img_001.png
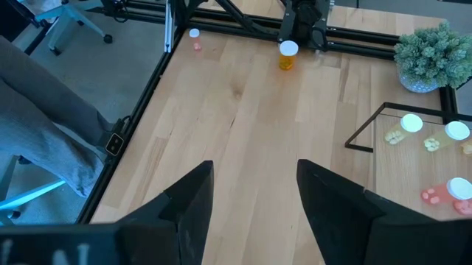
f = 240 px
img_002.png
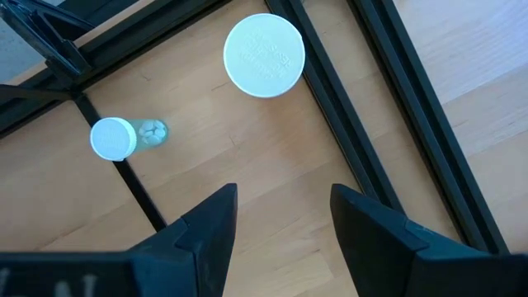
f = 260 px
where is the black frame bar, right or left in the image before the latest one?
right

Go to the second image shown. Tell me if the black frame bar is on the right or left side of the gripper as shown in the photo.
right

